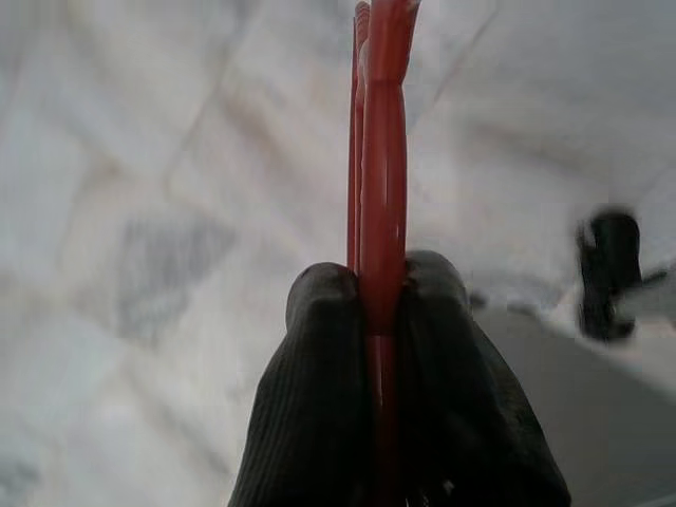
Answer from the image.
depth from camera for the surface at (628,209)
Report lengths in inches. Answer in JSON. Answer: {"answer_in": 23.7}
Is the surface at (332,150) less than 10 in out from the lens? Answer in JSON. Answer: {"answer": false}
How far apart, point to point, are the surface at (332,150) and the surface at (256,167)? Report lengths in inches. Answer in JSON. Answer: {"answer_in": 4.6}
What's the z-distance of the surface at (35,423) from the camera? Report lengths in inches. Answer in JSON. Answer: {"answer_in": 30.4}
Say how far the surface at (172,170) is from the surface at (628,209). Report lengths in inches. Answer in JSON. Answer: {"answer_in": 26.2}
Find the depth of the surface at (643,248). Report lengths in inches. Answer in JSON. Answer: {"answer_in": 23.9}
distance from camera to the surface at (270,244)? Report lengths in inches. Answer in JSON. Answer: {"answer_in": 25.8}
